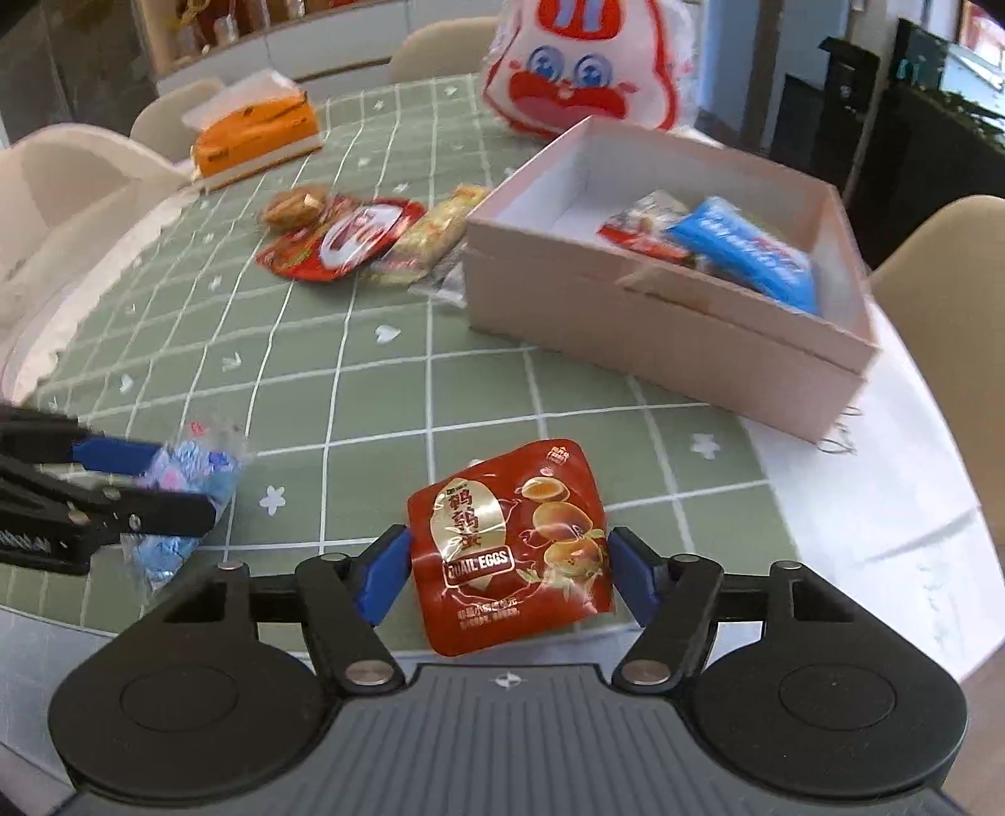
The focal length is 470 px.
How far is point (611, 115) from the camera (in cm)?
36.8
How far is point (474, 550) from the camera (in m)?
0.130
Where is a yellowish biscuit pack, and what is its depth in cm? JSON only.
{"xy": [426, 241], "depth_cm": 28.2}
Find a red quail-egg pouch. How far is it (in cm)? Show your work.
Pixel: (512, 546)
Edge pixels: (412, 570), (606, 520)
Apparent span = √((606 - 412)² + (570 - 520)²) = 200 px
Actual span ≈ 5.8 cm
Depth = focal length · actual span / apparent span = 470 · 5.8 / 200 = 13.6 cm
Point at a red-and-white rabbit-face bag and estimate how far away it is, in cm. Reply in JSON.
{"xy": [583, 69], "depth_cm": 34.3}
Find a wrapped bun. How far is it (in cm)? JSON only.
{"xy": [293, 207], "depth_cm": 33.5}
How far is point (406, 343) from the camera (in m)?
0.251
